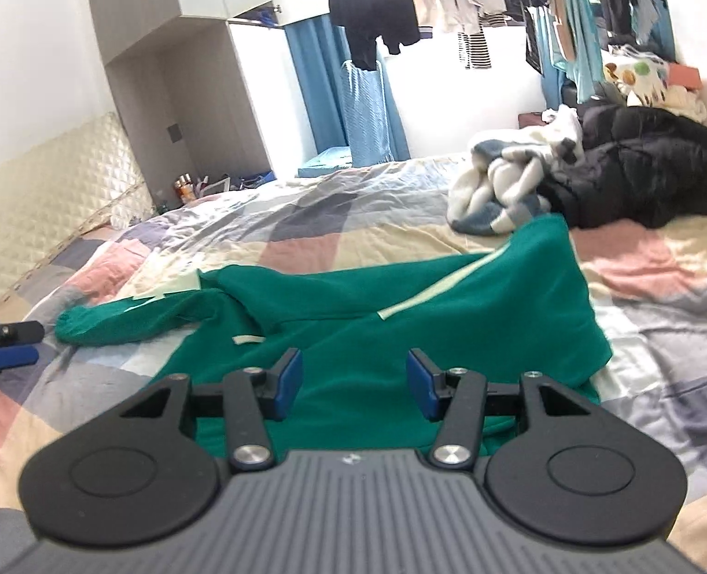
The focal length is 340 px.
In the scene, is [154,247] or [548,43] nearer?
[154,247]

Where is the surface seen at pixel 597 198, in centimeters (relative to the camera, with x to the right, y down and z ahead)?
(41.9, -14.7, 46.3)

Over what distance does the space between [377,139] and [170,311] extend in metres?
1.494

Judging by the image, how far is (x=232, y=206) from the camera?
41.41 inches

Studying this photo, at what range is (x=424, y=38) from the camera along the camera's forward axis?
4.471ft

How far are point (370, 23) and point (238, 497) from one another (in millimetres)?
1660

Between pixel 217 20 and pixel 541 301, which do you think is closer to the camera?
pixel 541 301

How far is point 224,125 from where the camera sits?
1518mm

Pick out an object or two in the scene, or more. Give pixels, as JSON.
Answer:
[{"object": "black puffy coat", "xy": [643, 173]}]

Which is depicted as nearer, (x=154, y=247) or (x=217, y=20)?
(x=154, y=247)

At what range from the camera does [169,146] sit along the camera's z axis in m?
1.463

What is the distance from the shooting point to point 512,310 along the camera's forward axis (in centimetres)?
31.3

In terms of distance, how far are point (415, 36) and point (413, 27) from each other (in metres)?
0.051

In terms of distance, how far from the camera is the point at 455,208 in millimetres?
641

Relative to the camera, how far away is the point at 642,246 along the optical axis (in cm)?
40.7

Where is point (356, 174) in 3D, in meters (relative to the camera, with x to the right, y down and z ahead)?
(0.010, -0.332, 0.973)

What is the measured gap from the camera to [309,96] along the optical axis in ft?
6.838

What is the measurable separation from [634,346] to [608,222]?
291 millimetres
